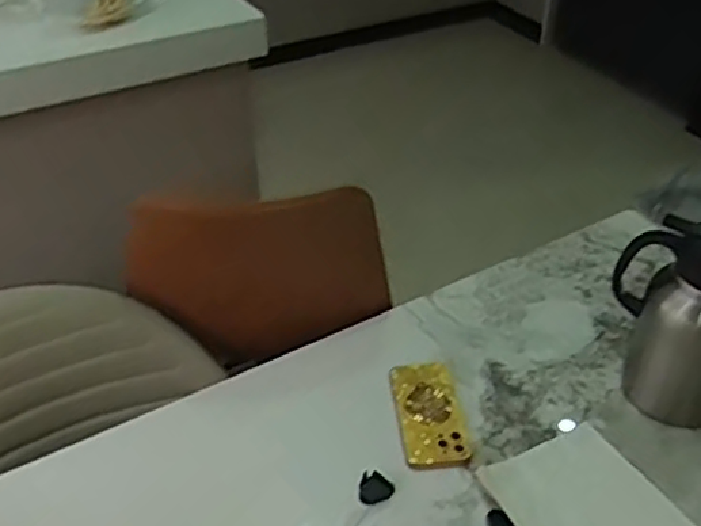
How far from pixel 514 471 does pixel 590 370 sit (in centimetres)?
26.0

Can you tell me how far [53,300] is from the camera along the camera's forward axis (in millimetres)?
1036

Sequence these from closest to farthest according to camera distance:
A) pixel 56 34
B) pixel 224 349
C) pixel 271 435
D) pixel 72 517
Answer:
1. pixel 72 517
2. pixel 271 435
3. pixel 224 349
4. pixel 56 34

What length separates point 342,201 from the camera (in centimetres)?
103.0

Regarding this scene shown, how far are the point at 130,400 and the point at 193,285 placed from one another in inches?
7.27

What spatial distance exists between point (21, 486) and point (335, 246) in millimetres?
465

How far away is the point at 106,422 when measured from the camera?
1.061m

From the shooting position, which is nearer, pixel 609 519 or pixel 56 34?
pixel 609 519

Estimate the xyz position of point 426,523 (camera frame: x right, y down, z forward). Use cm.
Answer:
(8.5, 29.2, 88.2)

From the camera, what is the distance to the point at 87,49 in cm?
130.0

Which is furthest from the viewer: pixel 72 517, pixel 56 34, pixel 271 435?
pixel 56 34

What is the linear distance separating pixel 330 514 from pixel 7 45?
916mm

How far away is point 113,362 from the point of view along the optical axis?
1.068 meters

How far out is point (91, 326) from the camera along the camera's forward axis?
1055 millimetres

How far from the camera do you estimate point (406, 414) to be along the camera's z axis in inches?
39.51

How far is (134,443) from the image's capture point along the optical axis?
0.928m

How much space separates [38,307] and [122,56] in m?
0.497

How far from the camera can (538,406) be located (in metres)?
1.041

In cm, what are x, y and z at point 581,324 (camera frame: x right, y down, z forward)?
(35.0, 9.4, 118.3)

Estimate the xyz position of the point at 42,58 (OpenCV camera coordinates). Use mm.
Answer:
(-490, -325, 1293)

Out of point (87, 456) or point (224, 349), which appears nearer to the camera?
point (87, 456)

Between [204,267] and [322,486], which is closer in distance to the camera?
[322,486]

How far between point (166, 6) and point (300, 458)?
85.7 centimetres
